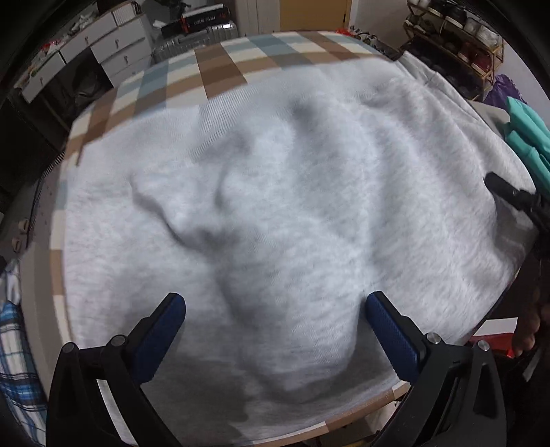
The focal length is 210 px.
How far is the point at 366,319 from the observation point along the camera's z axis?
0.106 metres

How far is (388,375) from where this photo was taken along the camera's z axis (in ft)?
0.318

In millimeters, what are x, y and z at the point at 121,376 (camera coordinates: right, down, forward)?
(-49, 47, 42)

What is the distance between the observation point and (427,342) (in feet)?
0.193

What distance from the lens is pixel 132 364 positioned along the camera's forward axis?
0.053m

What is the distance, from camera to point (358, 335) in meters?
0.103

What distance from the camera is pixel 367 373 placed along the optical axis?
9.7 centimetres

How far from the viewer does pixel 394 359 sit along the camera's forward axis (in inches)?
2.73

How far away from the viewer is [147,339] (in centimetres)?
6.7

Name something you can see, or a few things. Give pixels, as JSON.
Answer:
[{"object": "sweatshirt", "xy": [291, 205]}, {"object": "table", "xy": [220, 65]}]
